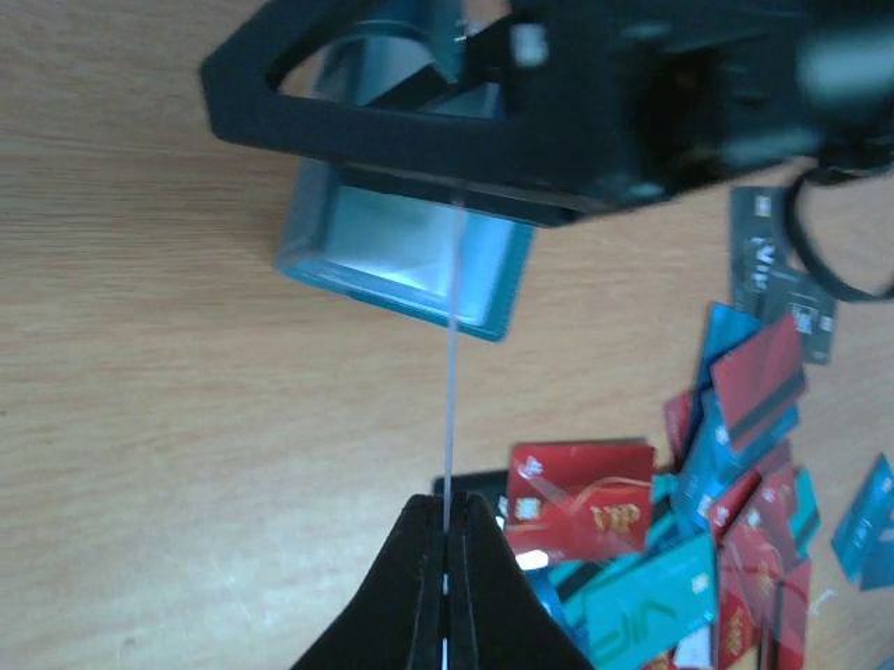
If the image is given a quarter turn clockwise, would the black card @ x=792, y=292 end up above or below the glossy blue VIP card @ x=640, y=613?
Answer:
Below
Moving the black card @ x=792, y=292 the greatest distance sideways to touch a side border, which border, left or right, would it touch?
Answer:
Left
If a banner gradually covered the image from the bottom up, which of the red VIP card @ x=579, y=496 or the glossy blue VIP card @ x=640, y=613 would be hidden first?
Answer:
The glossy blue VIP card
